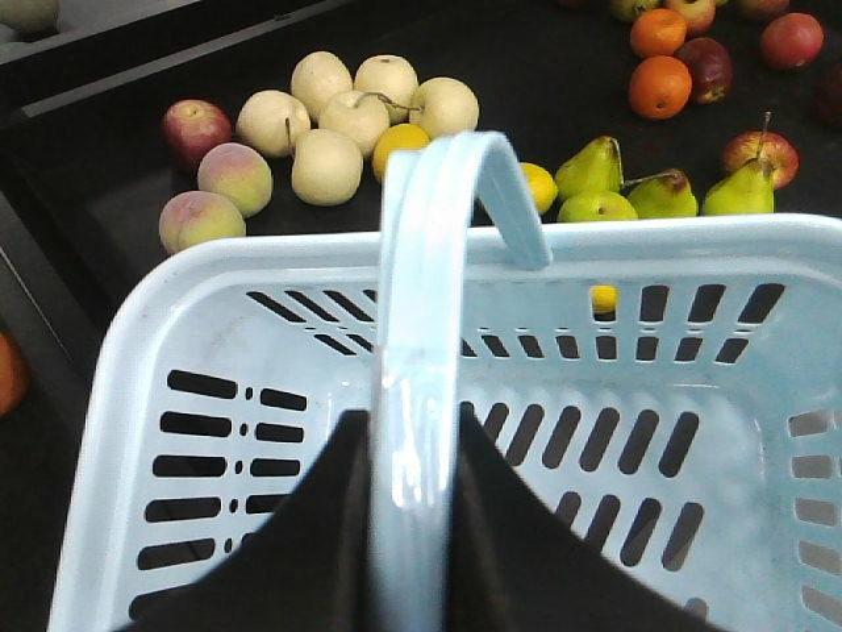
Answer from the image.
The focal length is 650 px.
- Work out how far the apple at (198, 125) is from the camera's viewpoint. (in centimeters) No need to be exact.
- 70 centimeters
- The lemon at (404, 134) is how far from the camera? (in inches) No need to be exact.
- 28 inches
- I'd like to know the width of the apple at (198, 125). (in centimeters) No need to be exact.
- 7 centimeters
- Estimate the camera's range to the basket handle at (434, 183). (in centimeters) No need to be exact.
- 12 centimeters
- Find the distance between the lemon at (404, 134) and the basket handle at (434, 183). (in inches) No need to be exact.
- 24 inches
